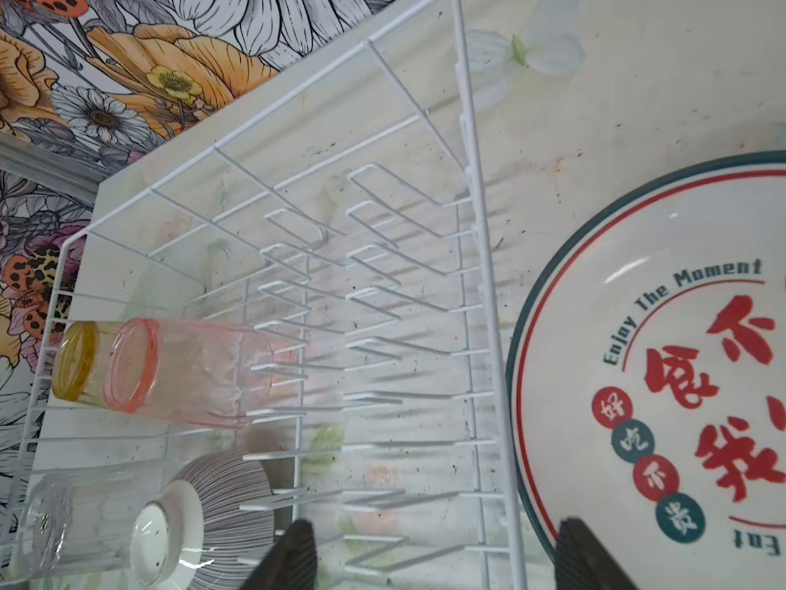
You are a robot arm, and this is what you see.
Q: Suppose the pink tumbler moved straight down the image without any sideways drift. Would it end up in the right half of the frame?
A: No.
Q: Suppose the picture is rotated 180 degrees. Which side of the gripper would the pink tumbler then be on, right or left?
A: Right.
